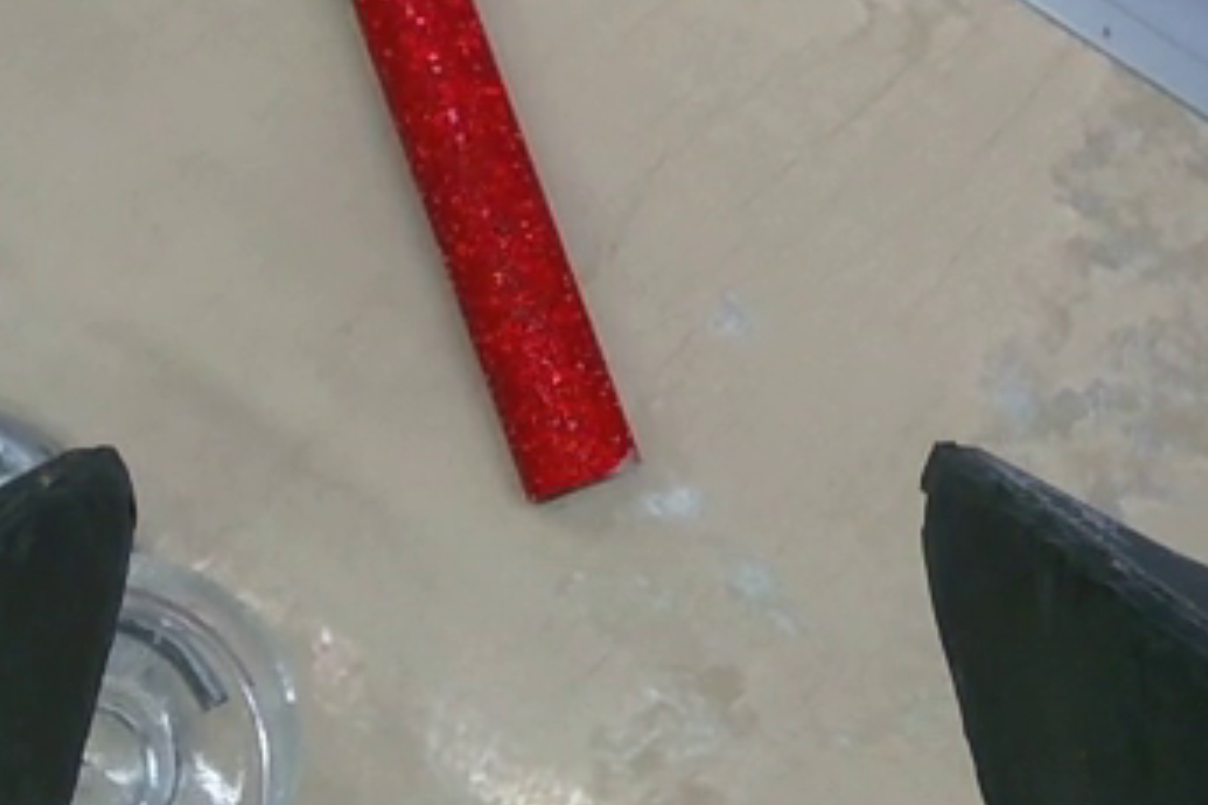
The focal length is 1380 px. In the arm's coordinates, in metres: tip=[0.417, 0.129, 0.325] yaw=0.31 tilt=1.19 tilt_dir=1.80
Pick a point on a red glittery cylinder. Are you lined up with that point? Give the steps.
Red glittery cylinder: at (502, 253)
Going straight down, the gripper lands at: (352, 654)
Offset right in the picture ≈ 0.040 m
Offset up in the picture ≈ 0.123 m
Picture right, in the arm's axes = (cos(yaw), sin(yaw)) = (cos(0.31), sin(0.31)) = (0.952, 0.305)
Picture up, in the arm's axes = (-sin(yaw), cos(yaw)) = (-0.305, 0.952)
Move = offset right × picture right + offset up × picture up = 0.040 × (0.952, 0.305) + 0.123 × (-0.305, 0.952) = (0.001, 0.129) m
Target = tip + move = (0.417, 0.129) + (0.001, 0.129) = (0.418, 0.258) m
Length of the move = √(0.001² + 0.129²) = 0.129 m
Lined up (within 0.02 m)? 0.129 ≥ 0.02, so no
